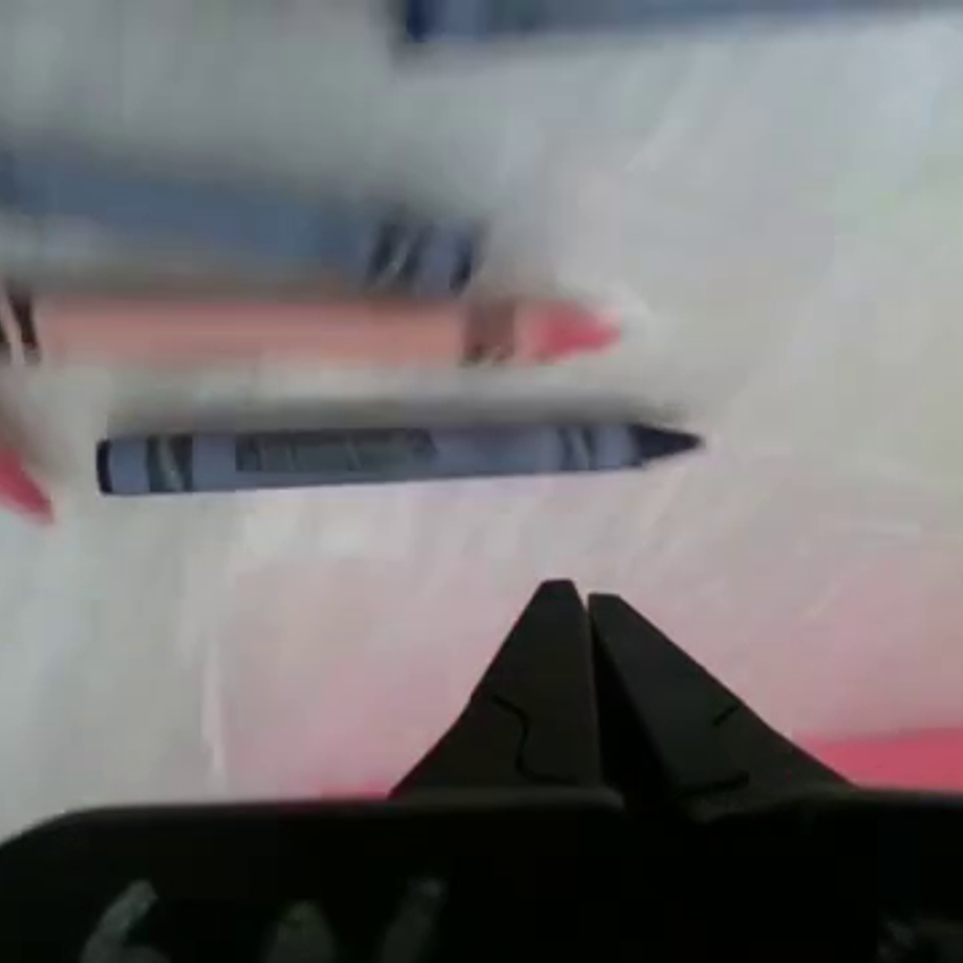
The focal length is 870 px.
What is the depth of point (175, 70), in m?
0.08
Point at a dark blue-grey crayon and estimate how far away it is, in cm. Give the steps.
Pixel: (389, 456)
Opposite edges: (94, 466), (698, 437)
Size in the image = √((698 - 94)² + (466 - 437)²) = 605 px
Real size ≈ 8.3 cm
Distance from the camera = focal length × real size / size in the image = 870 × 8.3 / 605 = 11.9 cm
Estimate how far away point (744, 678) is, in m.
0.17
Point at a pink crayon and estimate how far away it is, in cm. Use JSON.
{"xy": [250, 330], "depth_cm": 10.0}
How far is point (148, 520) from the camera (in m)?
0.11
